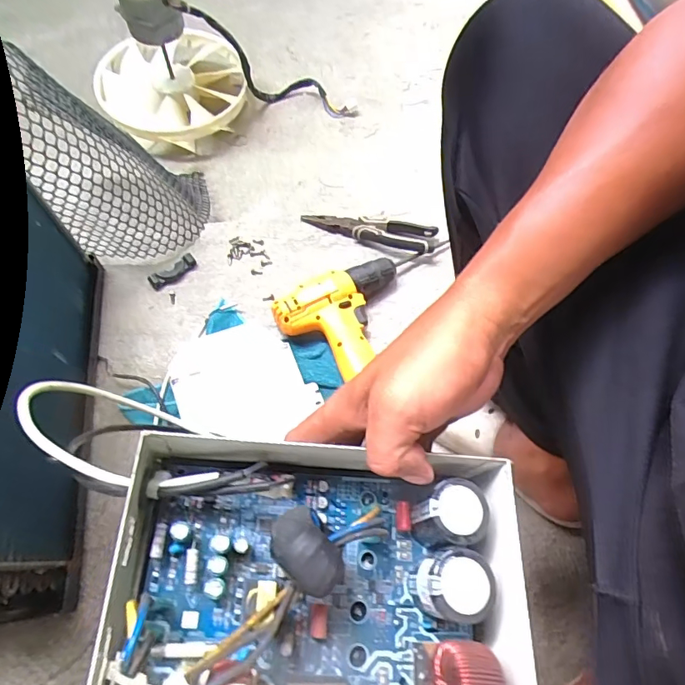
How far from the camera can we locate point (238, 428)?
60.8 cm

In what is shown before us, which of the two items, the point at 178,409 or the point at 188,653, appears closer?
the point at 188,653

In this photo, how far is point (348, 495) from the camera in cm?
29.8

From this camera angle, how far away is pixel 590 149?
0.272 m

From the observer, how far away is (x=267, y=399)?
2.053 ft

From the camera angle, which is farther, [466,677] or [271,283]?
[271,283]

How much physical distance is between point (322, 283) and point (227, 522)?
42.5 centimetres

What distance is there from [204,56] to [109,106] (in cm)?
24.3

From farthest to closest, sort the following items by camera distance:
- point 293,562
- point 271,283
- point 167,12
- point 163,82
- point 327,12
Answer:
1. point 327,12
2. point 163,82
3. point 167,12
4. point 271,283
5. point 293,562

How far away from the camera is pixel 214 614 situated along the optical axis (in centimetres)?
25.7

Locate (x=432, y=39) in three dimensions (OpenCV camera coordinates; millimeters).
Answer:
(193, -653, 1053)

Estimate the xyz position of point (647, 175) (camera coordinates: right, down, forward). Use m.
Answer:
(0.165, -0.090, 0.264)

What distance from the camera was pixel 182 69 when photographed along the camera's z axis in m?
0.953

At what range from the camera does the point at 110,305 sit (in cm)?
70.2

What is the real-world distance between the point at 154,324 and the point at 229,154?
1.390 ft

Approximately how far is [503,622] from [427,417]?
0.126 meters

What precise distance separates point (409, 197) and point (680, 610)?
0.750 m

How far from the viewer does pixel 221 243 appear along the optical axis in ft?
2.414

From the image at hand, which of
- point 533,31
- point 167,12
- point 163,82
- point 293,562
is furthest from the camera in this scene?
point 163,82

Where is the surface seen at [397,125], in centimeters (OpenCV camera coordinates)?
(11.0, -43.2, 97.1)

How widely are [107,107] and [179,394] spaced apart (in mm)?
665

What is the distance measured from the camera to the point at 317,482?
11.67 inches

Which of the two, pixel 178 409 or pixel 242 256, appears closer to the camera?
pixel 178 409
